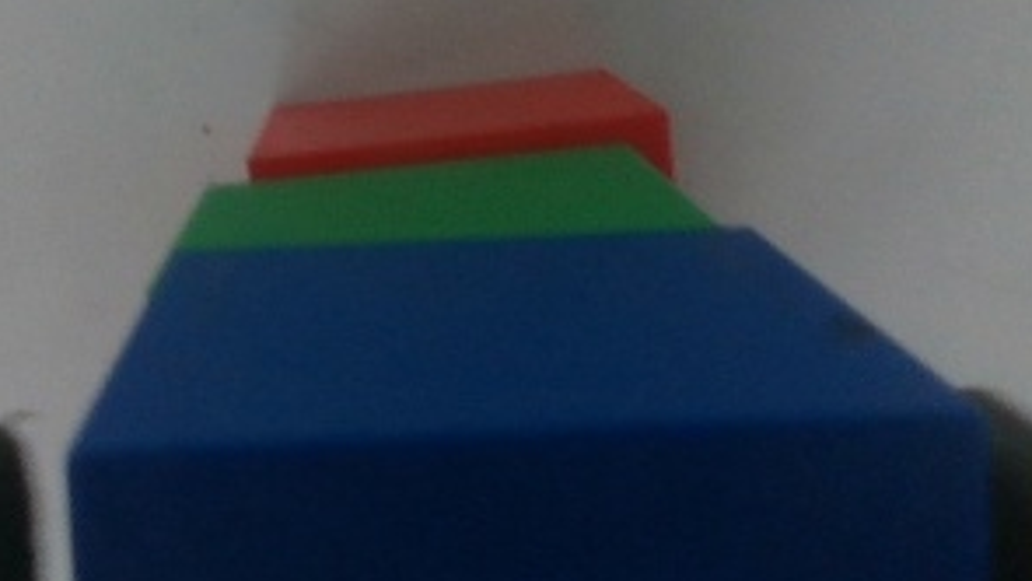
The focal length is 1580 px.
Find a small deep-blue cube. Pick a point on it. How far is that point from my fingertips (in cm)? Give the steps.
Where the fingertips would meet: pixel (482, 528), depth ≈ 11.9 cm
Small deep-blue cube: pixel (543, 488), depth ≈ 9.8 cm
Forward = object depth − fingertip depth = 9.8 − 11.9 = -2.1 cm
Right of the fingertips ≈ 0.3 cm
Down from the fingertips ≈ -0.8 cm
Straight-line distance = √(forward² + right² + down²) = √((-2.1)² + 0.3² + (-0.8)²) = 2.3 cm
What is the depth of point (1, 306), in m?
0.235
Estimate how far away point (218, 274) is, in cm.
15.3
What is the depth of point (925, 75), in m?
0.238
